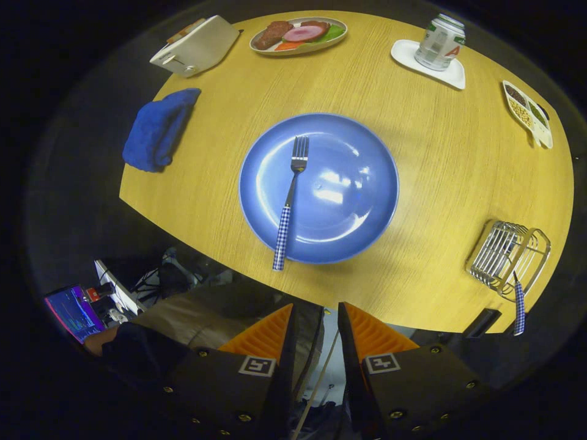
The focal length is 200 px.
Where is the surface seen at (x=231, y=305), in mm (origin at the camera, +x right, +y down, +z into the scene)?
(-124, 186, 341)

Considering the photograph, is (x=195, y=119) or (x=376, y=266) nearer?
(x=376, y=266)

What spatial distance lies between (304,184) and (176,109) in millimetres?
295

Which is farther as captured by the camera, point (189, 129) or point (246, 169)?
point (189, 129)

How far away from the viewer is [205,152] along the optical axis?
31.4 cm

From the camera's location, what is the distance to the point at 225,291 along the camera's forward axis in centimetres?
40.3

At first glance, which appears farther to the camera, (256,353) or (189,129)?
(189,129)

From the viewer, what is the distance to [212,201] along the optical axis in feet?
1.041

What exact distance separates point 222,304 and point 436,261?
0.375m

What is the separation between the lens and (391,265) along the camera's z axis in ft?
0.812

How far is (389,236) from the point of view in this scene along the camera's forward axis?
245 millimetres

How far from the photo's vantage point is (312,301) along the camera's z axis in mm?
287

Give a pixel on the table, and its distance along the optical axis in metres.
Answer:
(442, 177), 0.214 metres

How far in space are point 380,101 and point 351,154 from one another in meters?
0.115

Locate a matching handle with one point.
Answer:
(519, 308)

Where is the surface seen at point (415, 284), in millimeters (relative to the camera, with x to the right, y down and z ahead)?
(176, 108, 239)

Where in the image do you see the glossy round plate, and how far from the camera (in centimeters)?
(351,208), 24.9 centimeters

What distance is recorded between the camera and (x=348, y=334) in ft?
0.297

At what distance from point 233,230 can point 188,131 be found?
25.3 cm

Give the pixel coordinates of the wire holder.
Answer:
[505, 253]

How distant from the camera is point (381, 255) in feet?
0.821

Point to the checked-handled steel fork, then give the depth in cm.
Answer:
(290, 201), 25.3 cm
